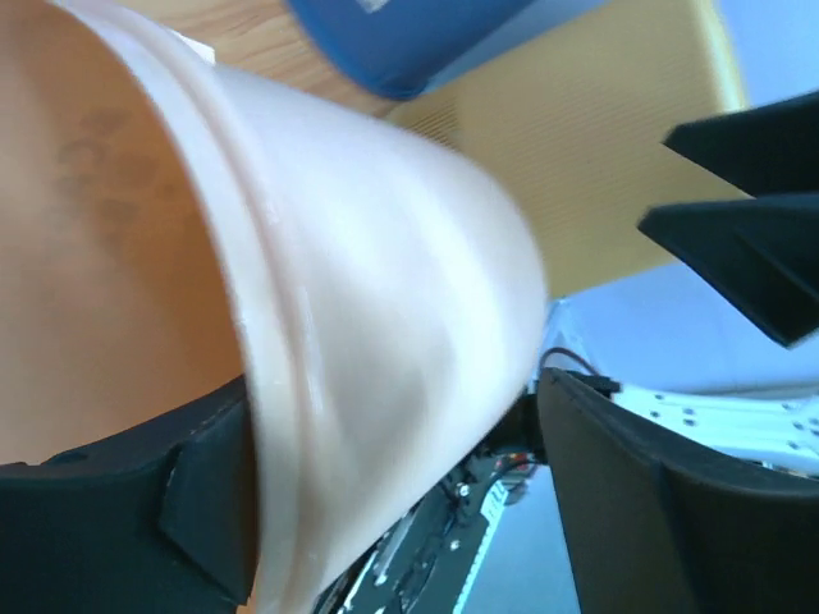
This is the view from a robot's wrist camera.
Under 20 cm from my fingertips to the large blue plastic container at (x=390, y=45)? No.
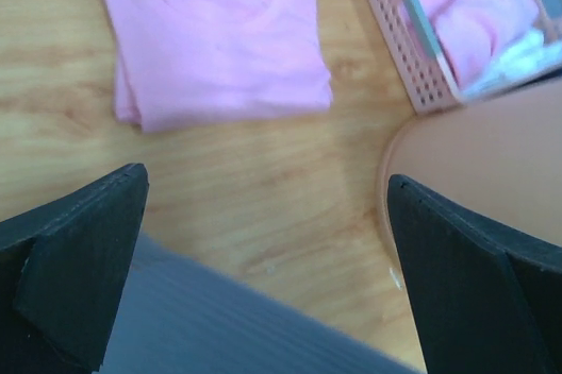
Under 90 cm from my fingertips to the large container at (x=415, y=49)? Yes.
